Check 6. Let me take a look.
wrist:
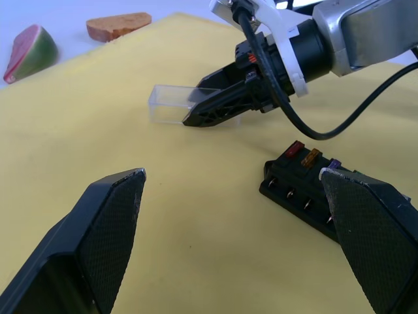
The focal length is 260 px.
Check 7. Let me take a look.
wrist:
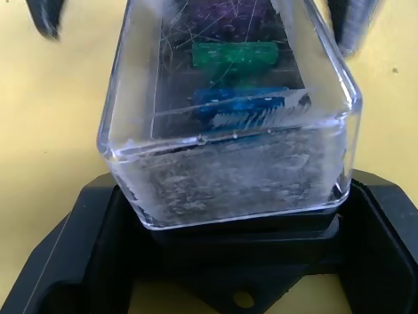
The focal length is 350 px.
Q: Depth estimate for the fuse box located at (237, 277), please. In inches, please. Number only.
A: 3.0
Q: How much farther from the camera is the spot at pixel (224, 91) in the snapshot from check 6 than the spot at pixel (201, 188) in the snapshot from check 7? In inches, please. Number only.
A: 6.4
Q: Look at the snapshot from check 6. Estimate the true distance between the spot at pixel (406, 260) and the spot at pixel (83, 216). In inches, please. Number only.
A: 3.1
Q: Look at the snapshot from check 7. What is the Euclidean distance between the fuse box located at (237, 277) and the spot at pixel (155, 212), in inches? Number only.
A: 1.0
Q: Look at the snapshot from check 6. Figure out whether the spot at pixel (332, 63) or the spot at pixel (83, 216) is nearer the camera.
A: spot at pixel (83, 216)
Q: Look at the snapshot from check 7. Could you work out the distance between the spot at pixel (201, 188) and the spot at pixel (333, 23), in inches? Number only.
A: 2.1
